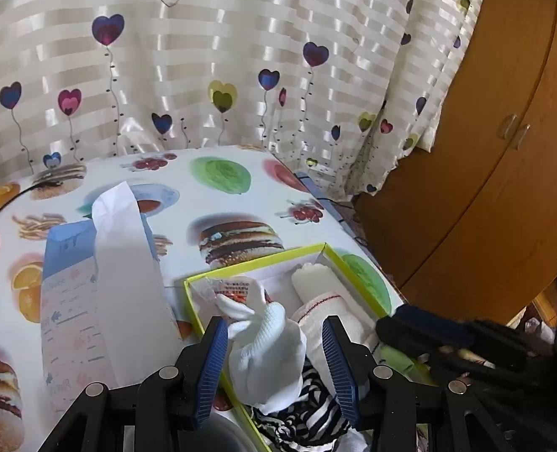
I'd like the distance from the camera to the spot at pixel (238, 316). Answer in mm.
134 millimetres.

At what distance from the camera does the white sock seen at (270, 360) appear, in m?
0.120 metres.

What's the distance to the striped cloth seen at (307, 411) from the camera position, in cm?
12.5 centimetres.

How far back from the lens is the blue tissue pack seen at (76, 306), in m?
0.103 metres.

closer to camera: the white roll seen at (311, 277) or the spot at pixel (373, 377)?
The spot at pixel (373, 377).

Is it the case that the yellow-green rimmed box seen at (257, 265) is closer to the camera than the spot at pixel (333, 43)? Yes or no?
Yes.

